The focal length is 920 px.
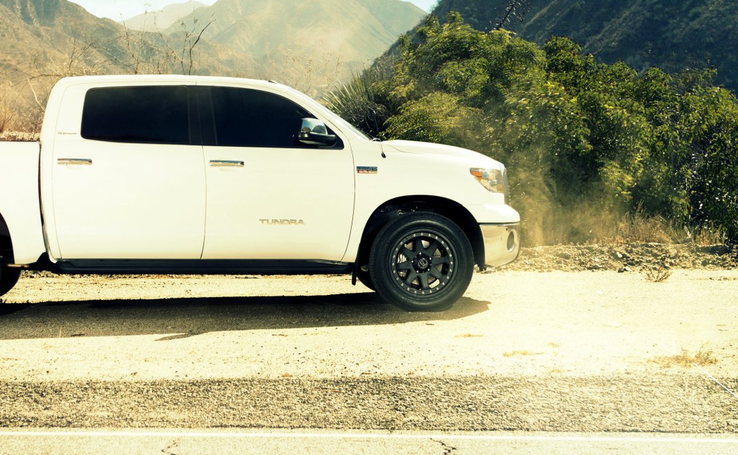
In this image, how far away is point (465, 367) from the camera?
271 inches

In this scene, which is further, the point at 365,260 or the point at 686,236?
the point at 686,236

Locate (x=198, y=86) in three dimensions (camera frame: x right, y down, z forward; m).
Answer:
(-1.57, -1.30, 8.28)

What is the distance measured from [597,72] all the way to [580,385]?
405 inches

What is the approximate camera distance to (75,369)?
6.63 m

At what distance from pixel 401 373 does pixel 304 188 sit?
2286mm

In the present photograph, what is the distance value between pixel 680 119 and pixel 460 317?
858cm

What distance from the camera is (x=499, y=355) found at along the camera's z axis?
7.27 meters

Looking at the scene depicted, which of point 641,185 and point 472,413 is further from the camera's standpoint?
point 641,185

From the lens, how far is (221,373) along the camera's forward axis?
21.8ft

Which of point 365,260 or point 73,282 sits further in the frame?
point 73,282

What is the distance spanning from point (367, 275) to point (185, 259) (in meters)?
2.03

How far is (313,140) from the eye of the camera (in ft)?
27.2

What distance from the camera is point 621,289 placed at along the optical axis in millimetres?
10632

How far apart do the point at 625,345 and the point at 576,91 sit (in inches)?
302

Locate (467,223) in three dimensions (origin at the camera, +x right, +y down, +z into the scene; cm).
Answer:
(92, -5, 883)

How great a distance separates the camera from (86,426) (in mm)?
5420

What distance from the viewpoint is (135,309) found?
897cm

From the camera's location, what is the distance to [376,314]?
8804mm

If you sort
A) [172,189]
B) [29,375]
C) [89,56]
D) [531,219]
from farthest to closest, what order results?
1. [89,56]
2. [531,219]
3. [172,189]
4. [29,375]

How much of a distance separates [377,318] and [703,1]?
60.6m

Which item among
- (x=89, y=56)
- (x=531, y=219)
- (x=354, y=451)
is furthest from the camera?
(x=89, y=56)

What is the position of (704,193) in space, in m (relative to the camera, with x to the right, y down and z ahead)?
(5.26, -0.57, 15.19)
